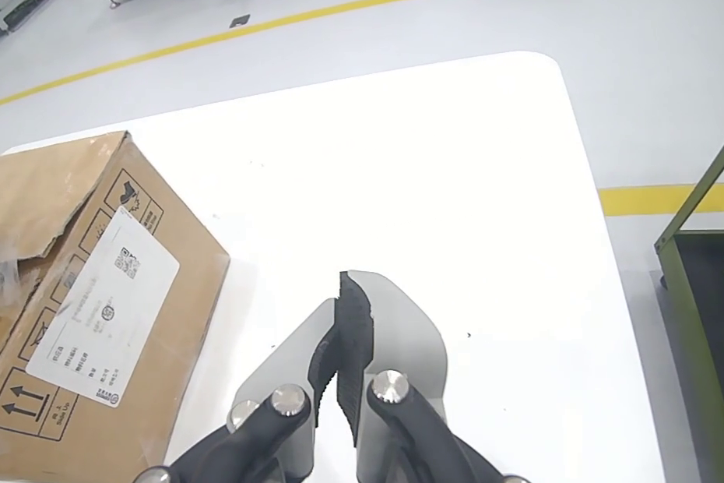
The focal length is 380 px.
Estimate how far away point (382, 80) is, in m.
0.502
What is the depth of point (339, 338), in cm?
11.4
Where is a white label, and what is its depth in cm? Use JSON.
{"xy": [89, 348], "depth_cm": 25.0}
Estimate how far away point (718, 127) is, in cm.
103.2
